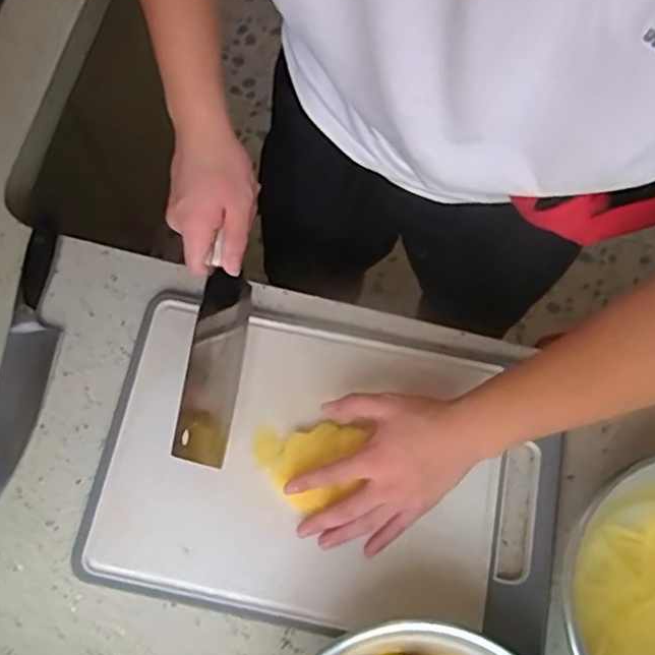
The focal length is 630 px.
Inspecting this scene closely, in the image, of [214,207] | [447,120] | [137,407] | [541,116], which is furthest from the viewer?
[137,407]

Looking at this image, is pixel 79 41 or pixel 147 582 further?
pixel 79 41

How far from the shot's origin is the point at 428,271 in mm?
852

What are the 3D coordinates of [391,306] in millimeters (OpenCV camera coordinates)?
(147, -47, 1485)

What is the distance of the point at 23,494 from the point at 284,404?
0.860 ft

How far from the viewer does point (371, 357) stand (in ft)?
2.10

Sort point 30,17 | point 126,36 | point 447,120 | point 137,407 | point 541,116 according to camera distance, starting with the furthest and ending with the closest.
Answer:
point 126,36 > point 30,17 > point 137,407 > point 447,120 > point 541,116

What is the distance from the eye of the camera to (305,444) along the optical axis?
1.955 ft

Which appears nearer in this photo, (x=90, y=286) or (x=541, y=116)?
(x=541, y=116)

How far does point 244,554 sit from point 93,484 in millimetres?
159

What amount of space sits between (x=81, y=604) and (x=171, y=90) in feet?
1.49

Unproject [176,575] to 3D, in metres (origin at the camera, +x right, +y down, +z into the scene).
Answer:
(-0.136, 0.223, 0.557)

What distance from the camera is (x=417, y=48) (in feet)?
1.19

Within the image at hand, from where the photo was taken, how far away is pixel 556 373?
1.483 ft

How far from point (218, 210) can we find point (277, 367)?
0.17 meters

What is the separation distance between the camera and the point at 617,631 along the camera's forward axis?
0.54 metres

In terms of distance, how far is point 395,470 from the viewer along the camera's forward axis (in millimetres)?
537

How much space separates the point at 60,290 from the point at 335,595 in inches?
16.18

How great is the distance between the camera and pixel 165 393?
2.033 feet

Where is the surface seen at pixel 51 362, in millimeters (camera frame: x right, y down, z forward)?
(-279, 36, 632)

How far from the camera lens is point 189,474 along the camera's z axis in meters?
0.60

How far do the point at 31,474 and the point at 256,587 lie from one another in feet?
0.80

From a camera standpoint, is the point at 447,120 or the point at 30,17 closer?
the point at 447,120
